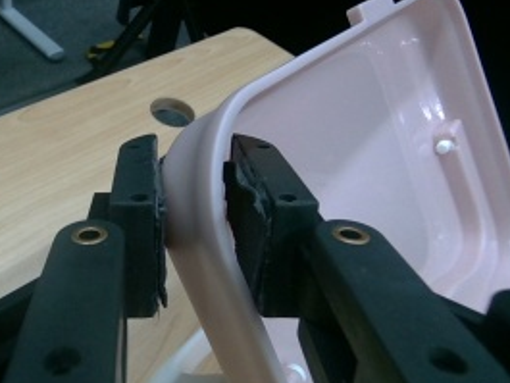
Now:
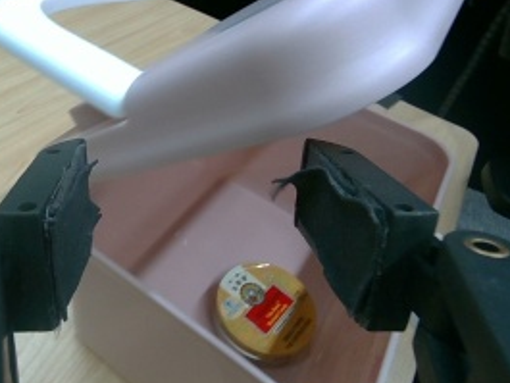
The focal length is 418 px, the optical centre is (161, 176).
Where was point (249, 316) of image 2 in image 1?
out of view
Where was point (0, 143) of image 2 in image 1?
hidden
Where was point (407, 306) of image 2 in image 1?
on the gripper
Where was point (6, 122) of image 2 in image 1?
hidden
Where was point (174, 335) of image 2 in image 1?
out of view
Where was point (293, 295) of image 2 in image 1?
out of view
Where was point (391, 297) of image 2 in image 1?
on the gripper
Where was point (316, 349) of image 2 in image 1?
out of view
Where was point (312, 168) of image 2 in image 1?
on the gripper
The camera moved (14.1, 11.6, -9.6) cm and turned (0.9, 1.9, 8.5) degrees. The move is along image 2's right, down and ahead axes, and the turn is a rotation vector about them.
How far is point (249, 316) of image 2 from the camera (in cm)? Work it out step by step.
In image 1: out of view, so can't triangulate
Depth ≈ 27.8 cm
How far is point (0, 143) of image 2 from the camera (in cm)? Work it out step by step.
In image 1: hidden, so can't triangulate
Depth ≈ 40.2 cm
